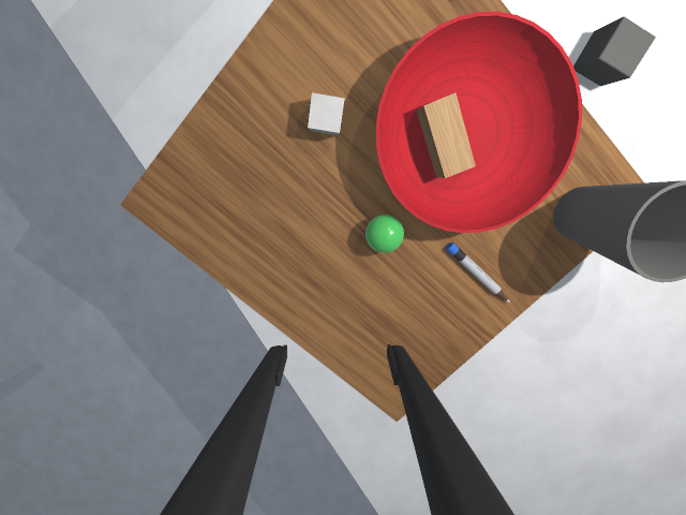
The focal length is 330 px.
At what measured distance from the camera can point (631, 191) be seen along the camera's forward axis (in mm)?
276

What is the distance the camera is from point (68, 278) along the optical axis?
115.0cm

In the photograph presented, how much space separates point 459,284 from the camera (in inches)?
15.26

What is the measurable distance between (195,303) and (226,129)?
0.99 metres

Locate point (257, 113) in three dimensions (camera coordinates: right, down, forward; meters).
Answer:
(-0.085, -0.144, 0.332)

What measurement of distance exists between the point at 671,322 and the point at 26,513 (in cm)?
229.4

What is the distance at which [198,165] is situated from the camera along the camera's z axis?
34.4cm

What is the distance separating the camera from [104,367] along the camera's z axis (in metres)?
1.25

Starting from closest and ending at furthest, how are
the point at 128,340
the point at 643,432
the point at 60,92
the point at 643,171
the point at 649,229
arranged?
the point at 649,229 < the point at 643,171 < the point at 643,432 < the point at 60,92 < the point at 128,340

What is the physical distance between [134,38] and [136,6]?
2.6 centimetres

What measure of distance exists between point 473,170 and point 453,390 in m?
0.28

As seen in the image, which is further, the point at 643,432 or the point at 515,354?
the point at 643,432

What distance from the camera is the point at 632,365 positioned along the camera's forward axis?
0.42 meters

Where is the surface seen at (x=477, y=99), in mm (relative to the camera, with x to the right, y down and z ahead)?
(134, -157, 329)

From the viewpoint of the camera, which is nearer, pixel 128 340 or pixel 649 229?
pixel 649 229

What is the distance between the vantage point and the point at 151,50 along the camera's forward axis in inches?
12.41

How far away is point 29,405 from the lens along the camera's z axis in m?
1.29
